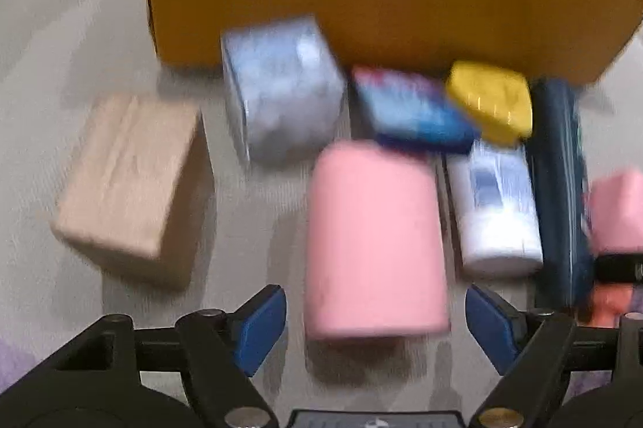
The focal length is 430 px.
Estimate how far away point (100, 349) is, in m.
0.075
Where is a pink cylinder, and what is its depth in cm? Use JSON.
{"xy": [374, 243], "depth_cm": 14.9}
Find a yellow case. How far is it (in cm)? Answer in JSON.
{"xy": [489, 99], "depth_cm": 19.9}
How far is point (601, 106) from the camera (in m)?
0.278
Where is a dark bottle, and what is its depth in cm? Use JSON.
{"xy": [558, 185], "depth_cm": 18.9}
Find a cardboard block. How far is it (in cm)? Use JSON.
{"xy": [127, 180], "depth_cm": 12.0}
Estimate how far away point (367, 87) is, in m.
0.193
